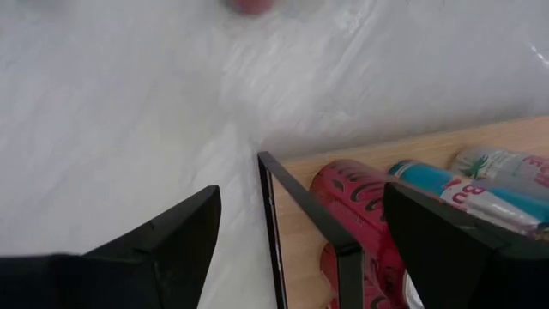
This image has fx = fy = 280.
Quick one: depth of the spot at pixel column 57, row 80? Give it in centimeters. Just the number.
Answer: 22.5
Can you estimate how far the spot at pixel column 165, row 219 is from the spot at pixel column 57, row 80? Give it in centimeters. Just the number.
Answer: 22.6
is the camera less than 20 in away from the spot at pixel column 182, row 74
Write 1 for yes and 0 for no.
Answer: 1
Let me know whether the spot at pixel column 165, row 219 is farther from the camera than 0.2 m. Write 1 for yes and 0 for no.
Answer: 0
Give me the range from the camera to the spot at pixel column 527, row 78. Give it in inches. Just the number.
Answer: 13.2
